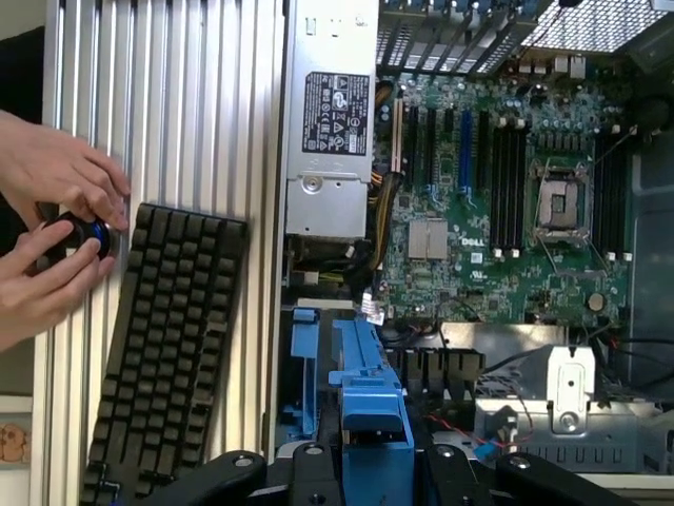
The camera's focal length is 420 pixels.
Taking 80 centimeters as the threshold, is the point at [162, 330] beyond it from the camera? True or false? False.
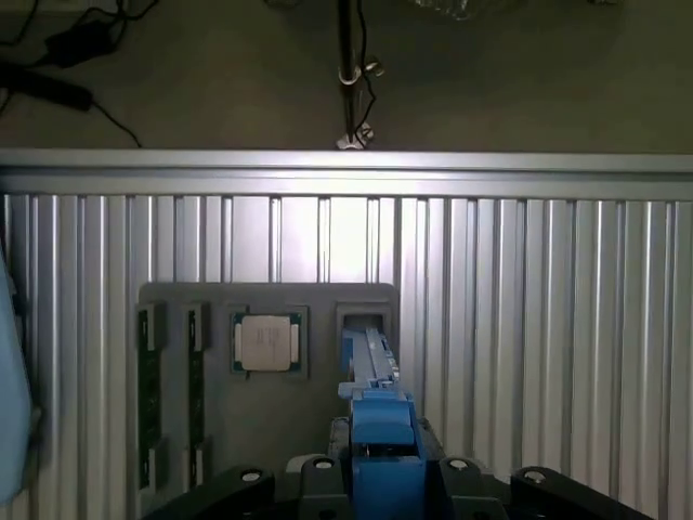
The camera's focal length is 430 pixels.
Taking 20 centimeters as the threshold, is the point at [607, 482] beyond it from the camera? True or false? True.
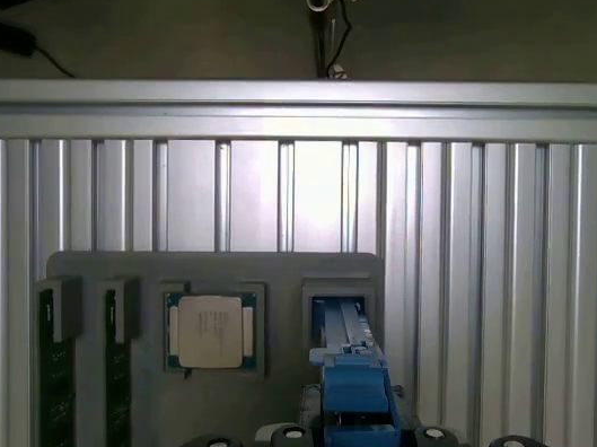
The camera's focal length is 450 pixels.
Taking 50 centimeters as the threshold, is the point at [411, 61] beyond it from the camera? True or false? True.
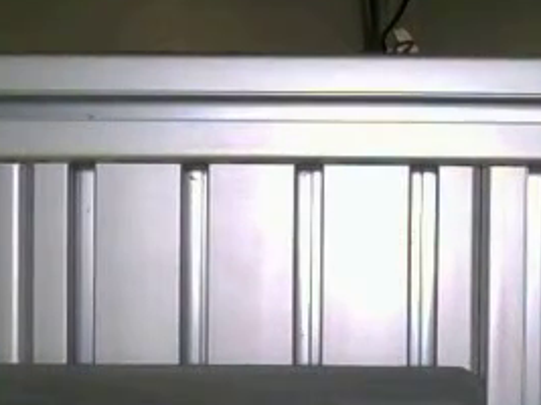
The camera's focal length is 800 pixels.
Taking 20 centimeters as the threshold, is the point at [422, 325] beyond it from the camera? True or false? True.
